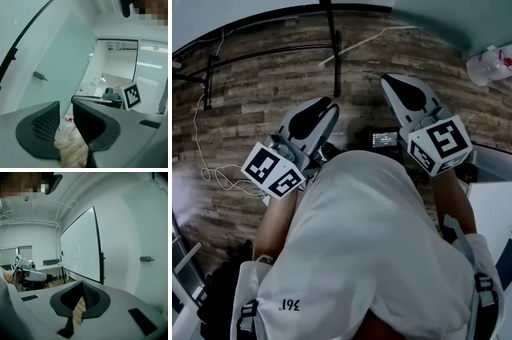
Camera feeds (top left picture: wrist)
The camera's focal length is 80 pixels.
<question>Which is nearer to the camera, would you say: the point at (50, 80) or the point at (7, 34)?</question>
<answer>the point at (7, 34)</answer>
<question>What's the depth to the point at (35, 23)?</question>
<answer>0.647 m</answer>
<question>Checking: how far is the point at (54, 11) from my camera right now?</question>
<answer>0.759 m</answer>
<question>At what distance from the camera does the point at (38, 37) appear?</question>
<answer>0.761 m</answer>
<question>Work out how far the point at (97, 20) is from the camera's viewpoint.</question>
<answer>1.598 m</answer>
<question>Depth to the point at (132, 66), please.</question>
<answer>2.603 m</answer>
